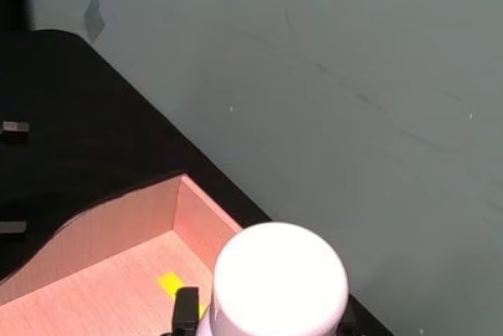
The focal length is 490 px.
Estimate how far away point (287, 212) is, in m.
0.526
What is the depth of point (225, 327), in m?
0.117
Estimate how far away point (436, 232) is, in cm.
39.1
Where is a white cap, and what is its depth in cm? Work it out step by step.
Pixel: (280, 293)
Edge pixels: (214, 280), (338, 322)
Apparent span = √((338 − 214)² + (322 − 280)²) = 131 px
Actual span ≈ 3.1 cm
Depth = focal length × actual span / apparent span = 490 × 3.1 / 131 = 11.6 cm
